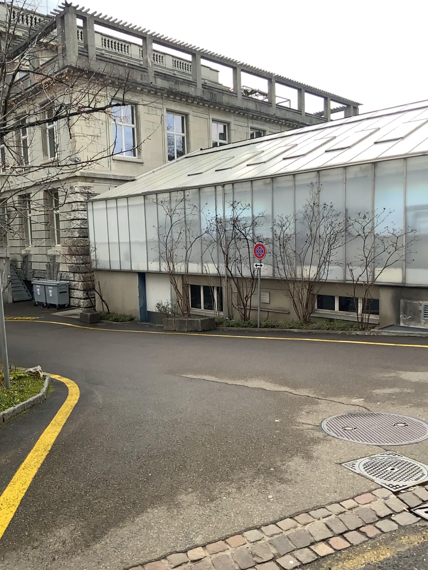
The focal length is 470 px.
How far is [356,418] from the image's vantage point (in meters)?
4.46

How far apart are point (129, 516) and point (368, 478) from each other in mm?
1586

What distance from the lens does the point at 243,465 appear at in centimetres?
350

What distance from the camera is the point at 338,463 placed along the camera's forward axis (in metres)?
3.48

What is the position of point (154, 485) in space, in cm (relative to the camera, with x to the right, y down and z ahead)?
(-40, 140, 320)

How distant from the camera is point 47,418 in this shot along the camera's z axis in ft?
15.5

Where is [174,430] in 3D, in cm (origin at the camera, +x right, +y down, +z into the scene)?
(-36, 139, 435)

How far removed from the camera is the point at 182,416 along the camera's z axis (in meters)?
4.75

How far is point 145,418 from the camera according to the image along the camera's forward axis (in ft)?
15.4

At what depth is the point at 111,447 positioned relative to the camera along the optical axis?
12.9 feet

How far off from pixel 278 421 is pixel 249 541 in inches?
78.0

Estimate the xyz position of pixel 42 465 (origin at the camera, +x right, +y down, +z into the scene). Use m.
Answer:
(-1.30, 1.42, 3.61)

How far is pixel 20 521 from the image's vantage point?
9.23 feet

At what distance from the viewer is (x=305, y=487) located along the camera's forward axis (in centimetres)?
312
